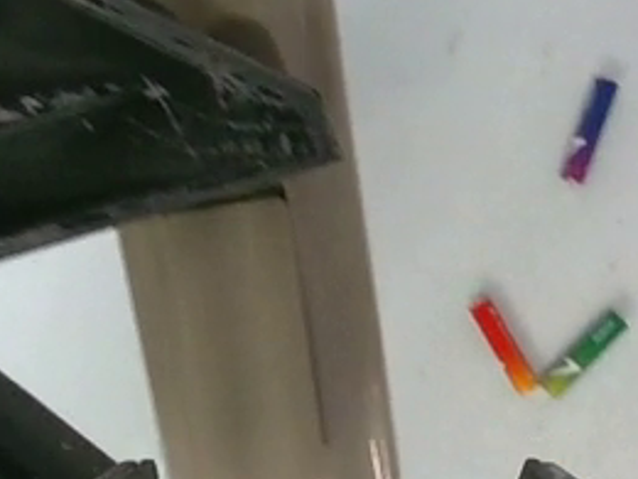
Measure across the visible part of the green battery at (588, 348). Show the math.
Real span ≈ 4.2 cm
Endpoints: (547, 390), (620, 317)
Span in the image = √((620 - 547)² + (390 - 317)²) = 103 px
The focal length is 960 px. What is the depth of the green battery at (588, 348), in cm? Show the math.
Depth = focal length · real span / span in the image = 960 · 4.2 / 103 = 39.1 cm
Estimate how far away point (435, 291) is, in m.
0.413
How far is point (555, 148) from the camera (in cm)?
40.1
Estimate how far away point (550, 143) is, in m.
0.401
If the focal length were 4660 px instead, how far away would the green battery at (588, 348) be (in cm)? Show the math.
Depth = focal length · real span / span in the image = 4660 · 4.2 / 103 = 190.0 cm
